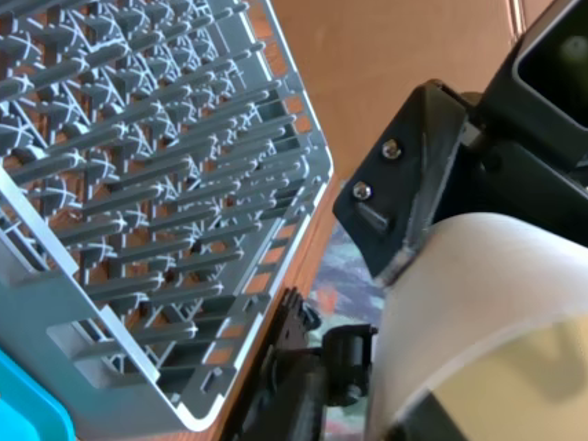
What offset, measured in the gripper's frame, separates the fingertips from the teal tray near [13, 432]? Answer: left: 233 millimetres, down: 191 millimetres and forward: 136 millimetres
